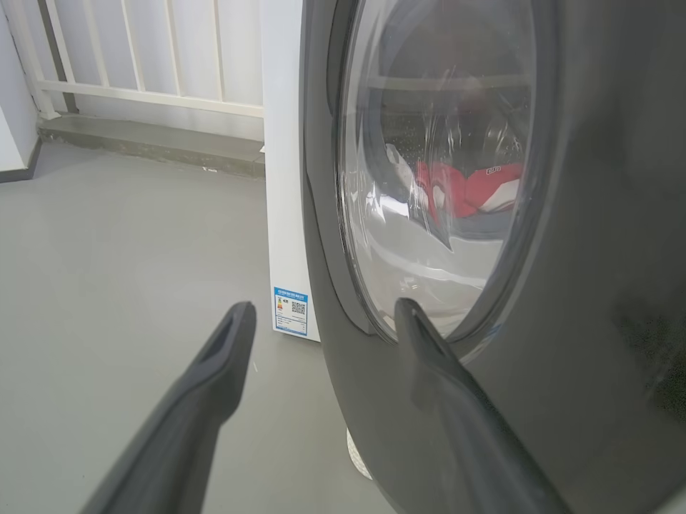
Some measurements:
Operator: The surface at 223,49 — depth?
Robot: 1052 millimeters
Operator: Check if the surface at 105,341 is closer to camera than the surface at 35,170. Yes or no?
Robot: Yes
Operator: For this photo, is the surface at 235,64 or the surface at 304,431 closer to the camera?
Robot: The surface at 304,431
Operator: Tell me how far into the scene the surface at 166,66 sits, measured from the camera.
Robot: 1110 millimeters
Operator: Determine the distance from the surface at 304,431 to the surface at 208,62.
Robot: 1100 millimeters
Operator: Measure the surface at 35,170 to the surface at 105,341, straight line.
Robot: 807 millimeters
